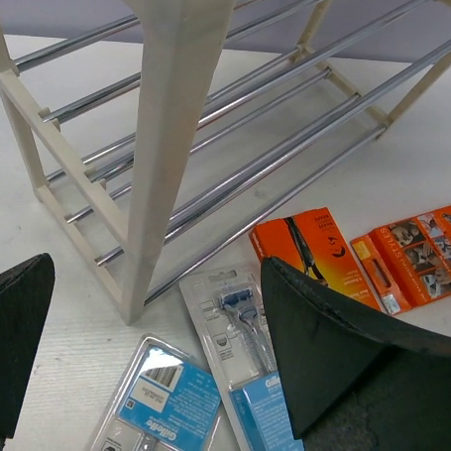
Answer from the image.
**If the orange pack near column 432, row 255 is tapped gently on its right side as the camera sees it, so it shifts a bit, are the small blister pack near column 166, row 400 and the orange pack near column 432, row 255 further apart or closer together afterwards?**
Closer together.

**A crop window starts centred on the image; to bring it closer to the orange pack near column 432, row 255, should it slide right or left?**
Right.

